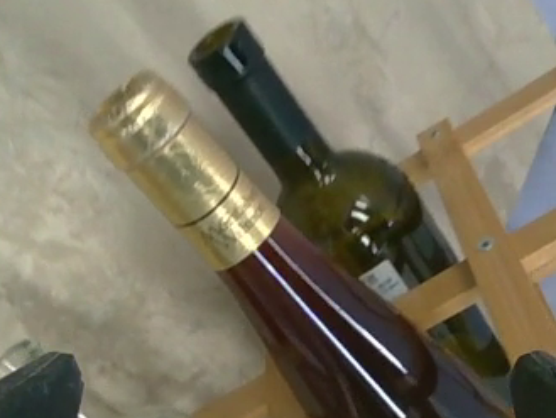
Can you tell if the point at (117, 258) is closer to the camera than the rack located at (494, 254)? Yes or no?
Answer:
no
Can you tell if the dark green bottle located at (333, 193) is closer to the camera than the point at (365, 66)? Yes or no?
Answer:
yes
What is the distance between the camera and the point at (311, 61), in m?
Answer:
0.456 meters
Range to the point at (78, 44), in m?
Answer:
0.360 meters
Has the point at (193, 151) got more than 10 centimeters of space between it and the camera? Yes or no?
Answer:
yes
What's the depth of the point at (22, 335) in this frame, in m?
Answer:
0.341 meters
